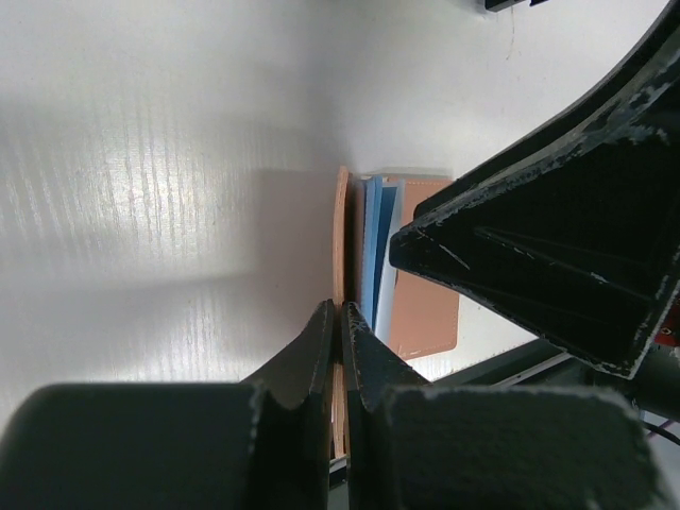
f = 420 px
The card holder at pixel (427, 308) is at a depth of 22.1 centimetres.
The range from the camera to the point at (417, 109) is 22.4 centimetres.
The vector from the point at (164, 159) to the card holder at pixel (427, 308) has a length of 14.4 centimetres.
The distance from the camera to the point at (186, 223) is 16.5 centimetres.
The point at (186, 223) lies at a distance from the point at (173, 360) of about 5.6 centimetres.
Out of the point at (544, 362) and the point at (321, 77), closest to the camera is the point at (321, 77).
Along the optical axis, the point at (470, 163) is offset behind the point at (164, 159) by 9.7 centimetres.
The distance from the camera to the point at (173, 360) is 17.0 centimetres.
